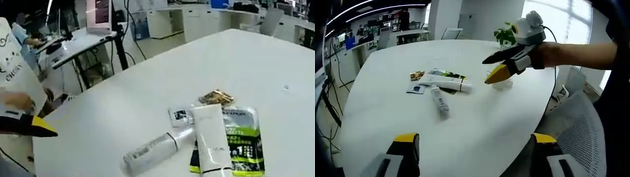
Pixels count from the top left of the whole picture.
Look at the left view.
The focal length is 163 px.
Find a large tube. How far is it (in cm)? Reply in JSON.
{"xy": [213, 148], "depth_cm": 22.9}
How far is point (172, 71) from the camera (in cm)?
50.3
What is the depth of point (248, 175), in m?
0.212
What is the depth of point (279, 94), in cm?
35.5
